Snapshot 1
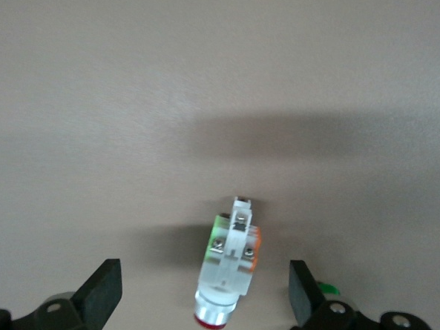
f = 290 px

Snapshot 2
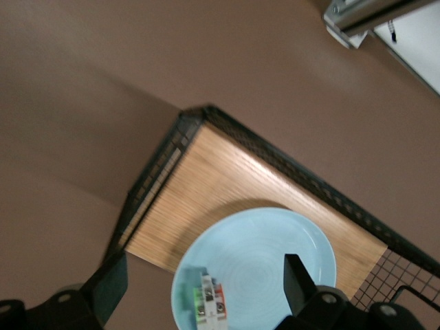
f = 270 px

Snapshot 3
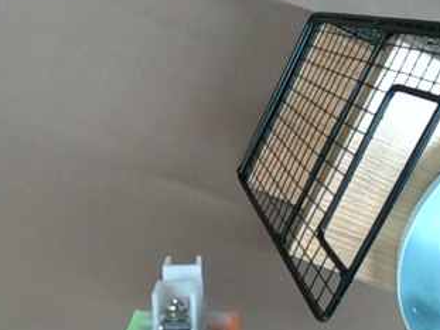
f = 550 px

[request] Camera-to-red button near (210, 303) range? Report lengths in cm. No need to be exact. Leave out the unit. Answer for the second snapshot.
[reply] 26
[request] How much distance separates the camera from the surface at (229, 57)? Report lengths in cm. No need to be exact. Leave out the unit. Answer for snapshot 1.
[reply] 19
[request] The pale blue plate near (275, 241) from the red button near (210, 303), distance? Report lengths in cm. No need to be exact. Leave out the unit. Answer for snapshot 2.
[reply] 9
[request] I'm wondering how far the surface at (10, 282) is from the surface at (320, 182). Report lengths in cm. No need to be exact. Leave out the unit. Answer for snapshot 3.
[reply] 32
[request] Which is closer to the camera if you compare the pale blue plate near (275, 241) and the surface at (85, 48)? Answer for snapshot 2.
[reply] pale blue plate near (275, 241)
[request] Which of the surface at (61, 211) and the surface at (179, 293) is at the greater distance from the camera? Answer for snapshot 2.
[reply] surface at (61, 211)
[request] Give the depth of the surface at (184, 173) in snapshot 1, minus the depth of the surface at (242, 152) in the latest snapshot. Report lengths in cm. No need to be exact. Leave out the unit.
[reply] -30
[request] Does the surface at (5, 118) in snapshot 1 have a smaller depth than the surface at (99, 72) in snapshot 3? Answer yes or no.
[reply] Yes
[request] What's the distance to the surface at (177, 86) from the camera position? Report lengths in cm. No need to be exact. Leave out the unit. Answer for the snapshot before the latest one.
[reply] 40
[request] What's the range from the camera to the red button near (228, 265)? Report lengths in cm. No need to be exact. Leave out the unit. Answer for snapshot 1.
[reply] 17
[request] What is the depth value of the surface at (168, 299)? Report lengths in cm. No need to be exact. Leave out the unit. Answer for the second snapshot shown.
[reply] 46
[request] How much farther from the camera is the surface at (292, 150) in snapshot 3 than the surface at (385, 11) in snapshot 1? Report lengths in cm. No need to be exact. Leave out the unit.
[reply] 23
